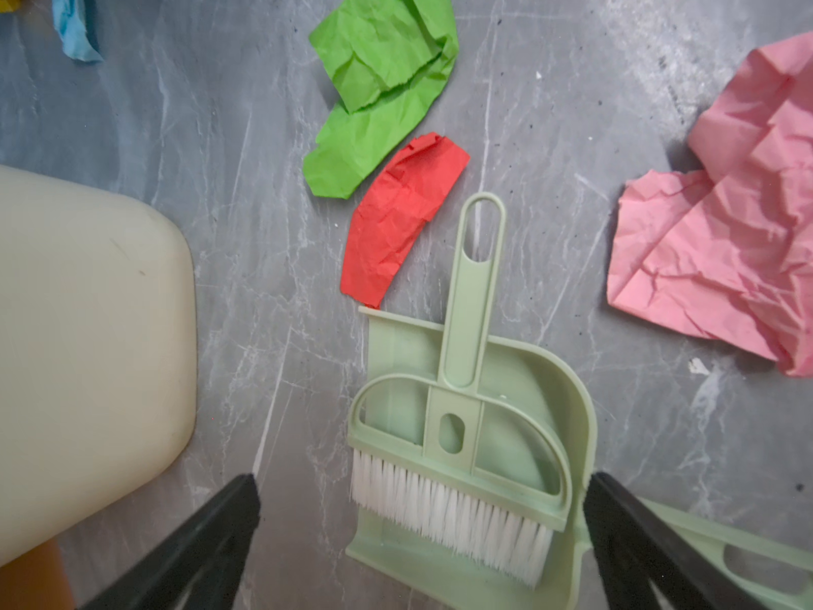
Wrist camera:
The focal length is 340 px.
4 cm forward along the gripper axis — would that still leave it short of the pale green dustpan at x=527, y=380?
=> yes
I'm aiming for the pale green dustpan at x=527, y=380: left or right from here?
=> right
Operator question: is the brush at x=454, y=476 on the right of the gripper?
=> yes
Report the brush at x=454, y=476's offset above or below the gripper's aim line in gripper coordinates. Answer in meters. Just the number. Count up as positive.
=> -0.056
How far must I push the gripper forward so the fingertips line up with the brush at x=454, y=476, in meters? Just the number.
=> 0.049
